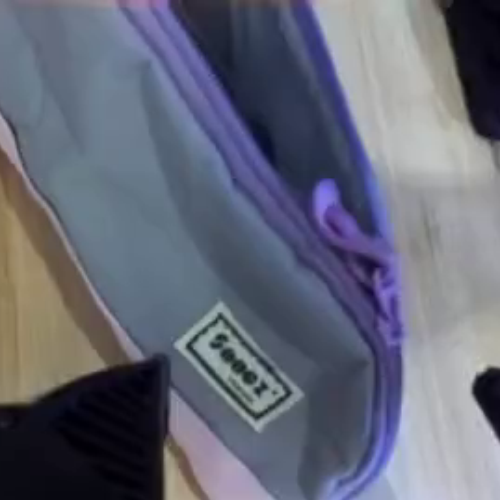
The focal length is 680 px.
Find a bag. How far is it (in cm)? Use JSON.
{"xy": [197, 173], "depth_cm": 18.6}
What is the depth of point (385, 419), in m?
0.197
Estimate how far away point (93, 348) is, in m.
0.251
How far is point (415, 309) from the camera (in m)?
0.313
